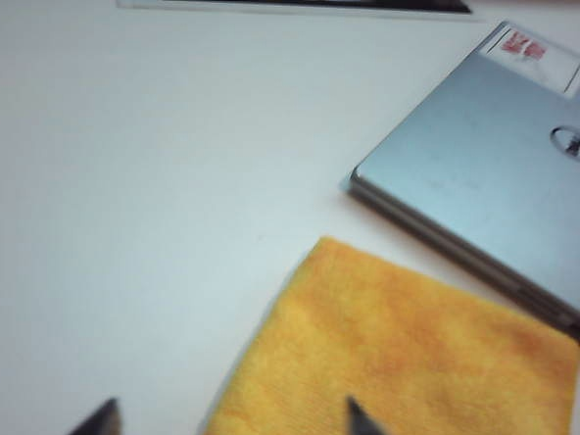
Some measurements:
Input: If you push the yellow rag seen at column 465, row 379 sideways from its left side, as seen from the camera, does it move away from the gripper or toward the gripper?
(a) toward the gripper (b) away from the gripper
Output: b
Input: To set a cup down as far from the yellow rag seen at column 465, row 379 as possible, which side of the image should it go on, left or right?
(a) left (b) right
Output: a
